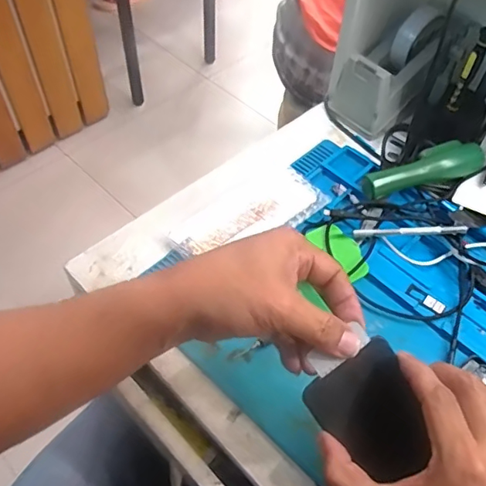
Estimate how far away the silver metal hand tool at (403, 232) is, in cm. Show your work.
Edges: (352, 233), (467, 230)
Real size across the view ≈ 12.0 cm
Apparent size = sqrt((467 - 352)^2 + (233 - 230)^2) = 115 px
Focal length ≈ 510 px
Distance from the camera = focal length * real size / apparent size = 510 * 12.0 / 115 = 53.2 cm
